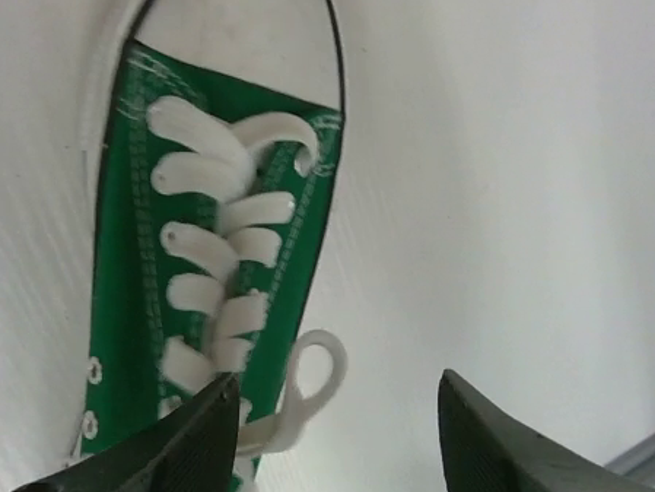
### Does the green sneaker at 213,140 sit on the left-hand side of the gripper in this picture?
yes

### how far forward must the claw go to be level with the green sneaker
approximately 60 millimetres

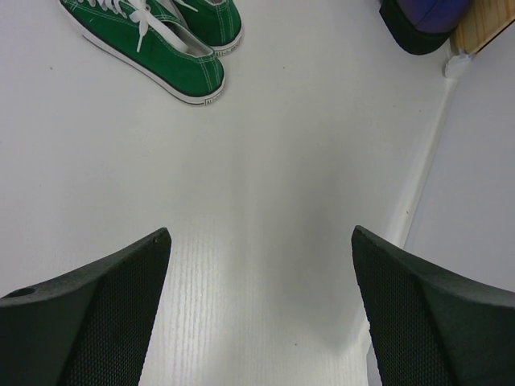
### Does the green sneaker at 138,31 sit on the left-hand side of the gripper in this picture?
yes

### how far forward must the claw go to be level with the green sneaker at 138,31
approximately 273 millimetres

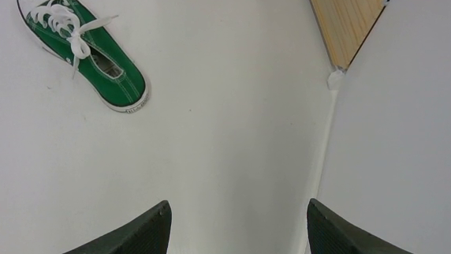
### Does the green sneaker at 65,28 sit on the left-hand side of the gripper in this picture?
yes

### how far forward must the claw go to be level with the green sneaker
approximately 315 millimetres

